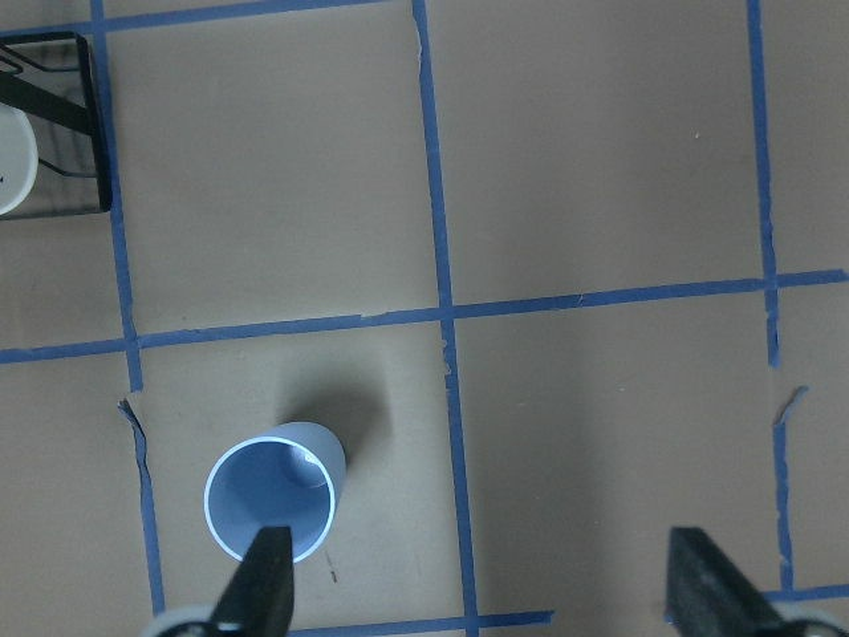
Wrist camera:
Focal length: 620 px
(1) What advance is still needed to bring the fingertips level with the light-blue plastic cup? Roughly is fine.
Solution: About 30cm
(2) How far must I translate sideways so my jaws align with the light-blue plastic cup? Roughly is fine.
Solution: 13cm to the left
